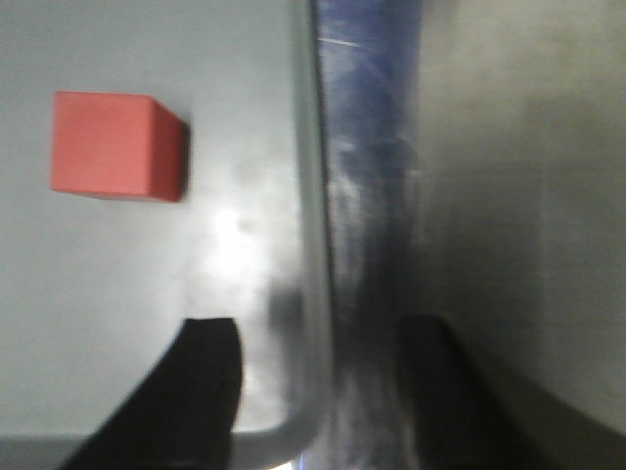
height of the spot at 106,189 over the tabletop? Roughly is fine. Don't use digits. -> Four centimetres
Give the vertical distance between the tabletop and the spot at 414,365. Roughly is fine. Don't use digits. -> Eleven centimetres
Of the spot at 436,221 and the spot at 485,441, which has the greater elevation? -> The spot at 485,441
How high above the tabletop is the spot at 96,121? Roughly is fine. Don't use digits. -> Four centimetres
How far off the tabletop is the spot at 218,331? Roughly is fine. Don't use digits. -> Ten centimetres
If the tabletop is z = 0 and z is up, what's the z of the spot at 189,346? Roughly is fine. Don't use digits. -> Ten centimetres
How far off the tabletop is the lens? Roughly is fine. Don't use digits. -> Twenty centimetres
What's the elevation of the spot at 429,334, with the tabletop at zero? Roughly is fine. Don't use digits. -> Ten centimetres
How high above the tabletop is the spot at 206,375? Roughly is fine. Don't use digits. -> Eleven centimetres
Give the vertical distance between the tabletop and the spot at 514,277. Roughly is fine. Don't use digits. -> Zero centimetres
